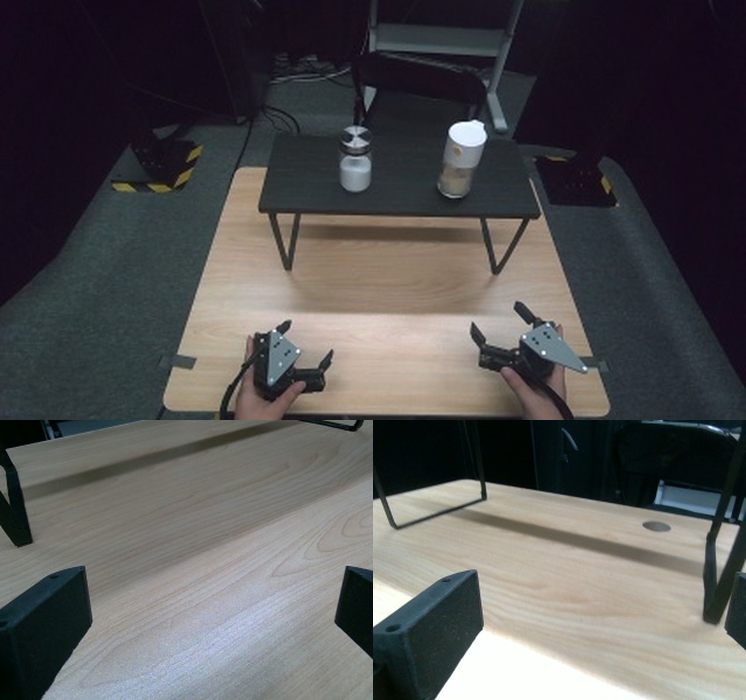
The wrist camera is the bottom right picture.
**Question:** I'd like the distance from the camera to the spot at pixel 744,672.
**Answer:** 6.4 inches.

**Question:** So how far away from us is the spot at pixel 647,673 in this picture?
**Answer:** 6.4 inches.

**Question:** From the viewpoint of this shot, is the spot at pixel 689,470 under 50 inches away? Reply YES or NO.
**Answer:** YES.

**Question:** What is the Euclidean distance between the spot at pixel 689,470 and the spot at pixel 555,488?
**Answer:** 43.9 inches.

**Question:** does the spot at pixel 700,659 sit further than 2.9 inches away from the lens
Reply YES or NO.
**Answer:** YES.

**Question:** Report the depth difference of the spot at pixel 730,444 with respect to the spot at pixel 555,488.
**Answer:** -44.9 inches.

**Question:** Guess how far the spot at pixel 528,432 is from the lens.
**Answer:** 58.6 inches.

